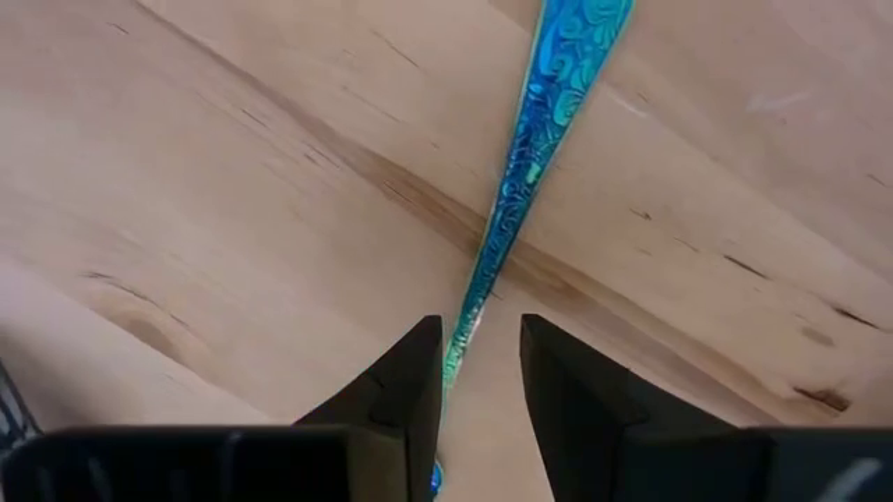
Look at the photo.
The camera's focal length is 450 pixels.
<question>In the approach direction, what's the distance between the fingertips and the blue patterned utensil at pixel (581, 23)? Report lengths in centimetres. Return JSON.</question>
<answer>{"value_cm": 1.9}</answer>
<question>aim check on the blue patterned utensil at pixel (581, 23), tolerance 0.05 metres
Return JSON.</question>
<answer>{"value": false}</answer>
